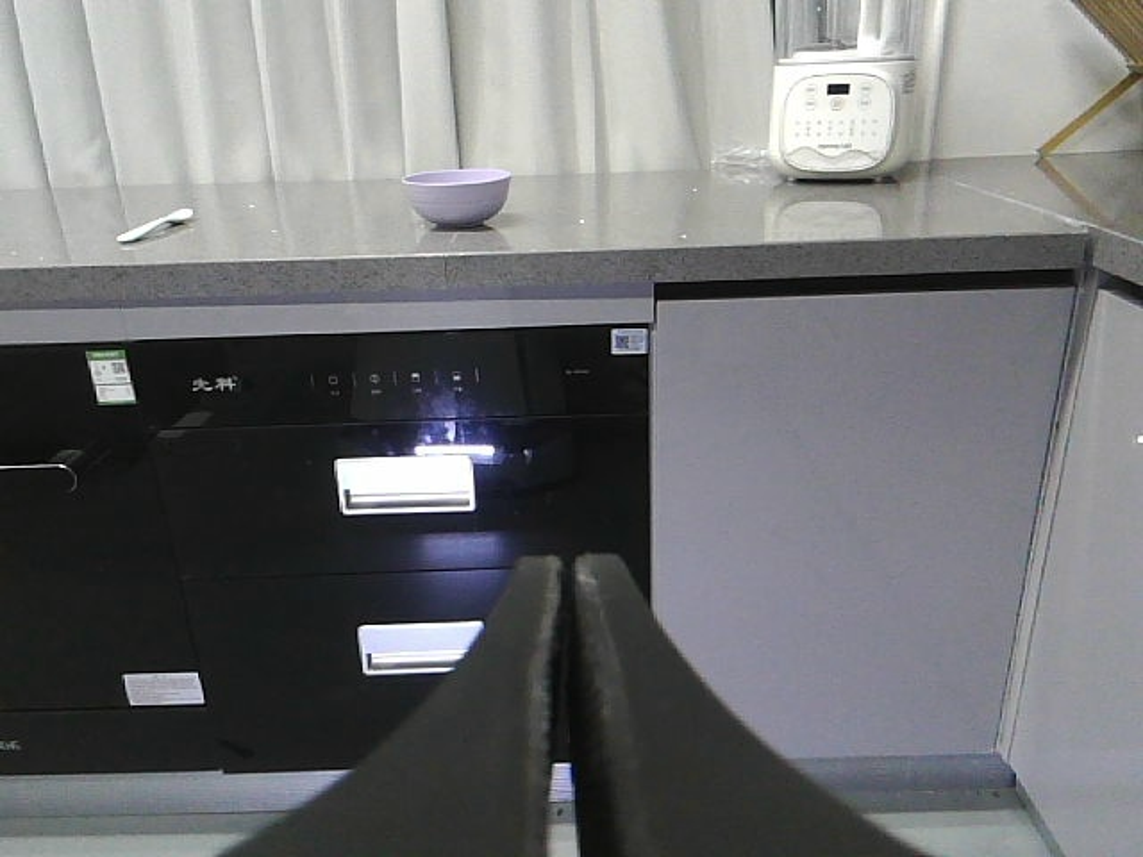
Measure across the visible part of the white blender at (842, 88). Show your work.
Physical size ≈ 18.8 cm
Edge pixels: (773, 85), (912, 91)
Apparent size = √((912 − 773)² + (91 − 85)²) = 139 px
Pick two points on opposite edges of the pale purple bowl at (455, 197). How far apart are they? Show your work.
Physical size ≈ 11.6 cm
Edge pixels: (408, 197), (506, 197)
Apparent size = 506 − 408 = 98 px
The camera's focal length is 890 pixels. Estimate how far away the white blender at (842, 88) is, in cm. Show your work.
Distance = focal length × physical size ÷ apparent size = 890 × 18.8 ÷ 139 = 120.4 cm
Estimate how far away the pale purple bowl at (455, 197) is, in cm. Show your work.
Distance = focal length × physical size ÷ apparent size = 890 × 11.6 ÷ 98 = 105.3 cm
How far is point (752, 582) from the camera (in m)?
1.12
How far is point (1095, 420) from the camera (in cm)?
95.2
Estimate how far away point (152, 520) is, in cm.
108.8
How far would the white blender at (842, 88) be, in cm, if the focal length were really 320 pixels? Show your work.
Distance = focal length × physical size ÷ apparent size = 320 × 18.8 ÷ 139 = 43.3 cm
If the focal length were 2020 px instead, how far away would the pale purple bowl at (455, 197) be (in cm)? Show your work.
Distance = focal length × physical size ÷ apparent size = 2020 × 11.6 ÷ 98 = 239.1 cm
